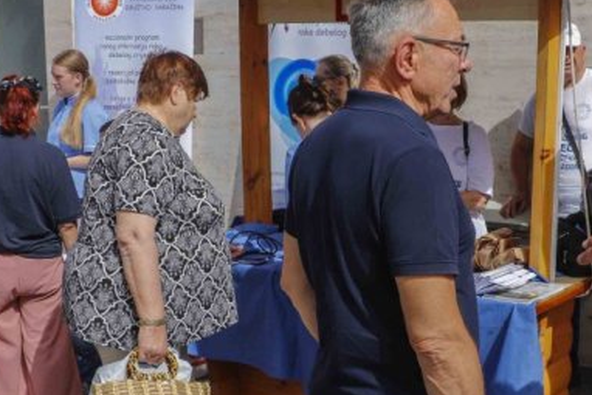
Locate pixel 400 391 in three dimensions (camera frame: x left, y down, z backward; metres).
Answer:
(-0.22, 0.41, -2.14)

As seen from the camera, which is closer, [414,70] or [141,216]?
[414,70]

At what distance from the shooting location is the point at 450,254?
203 centimetres

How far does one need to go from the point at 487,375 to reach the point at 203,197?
1207mm

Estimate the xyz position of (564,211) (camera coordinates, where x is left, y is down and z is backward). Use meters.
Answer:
(-1.36, 0.07, -5.13)

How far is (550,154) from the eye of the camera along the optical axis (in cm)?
406

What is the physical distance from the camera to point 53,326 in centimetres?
483

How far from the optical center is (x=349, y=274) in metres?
2.16

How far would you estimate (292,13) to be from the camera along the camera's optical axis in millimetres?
4855

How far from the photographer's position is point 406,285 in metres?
2.04

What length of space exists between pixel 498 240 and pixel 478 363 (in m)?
2.11

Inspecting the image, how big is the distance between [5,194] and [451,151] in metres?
2.05

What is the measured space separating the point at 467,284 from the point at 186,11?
5007mm

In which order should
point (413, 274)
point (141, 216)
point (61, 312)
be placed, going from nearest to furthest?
point (413, 274)
point (141, 216)
point (61, 312)

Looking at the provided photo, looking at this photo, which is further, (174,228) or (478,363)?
(174,228)

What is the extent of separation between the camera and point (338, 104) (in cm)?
454

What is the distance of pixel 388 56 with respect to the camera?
224 centimetres

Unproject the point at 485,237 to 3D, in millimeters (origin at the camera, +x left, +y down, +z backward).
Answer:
(-782, 166, -4194)

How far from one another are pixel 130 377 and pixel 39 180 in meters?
1.47

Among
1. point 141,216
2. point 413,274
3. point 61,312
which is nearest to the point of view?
point 413,274

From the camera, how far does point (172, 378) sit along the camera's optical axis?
11.5 feet

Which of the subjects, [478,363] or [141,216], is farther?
[141,216]

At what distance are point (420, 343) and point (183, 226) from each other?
5.54ft
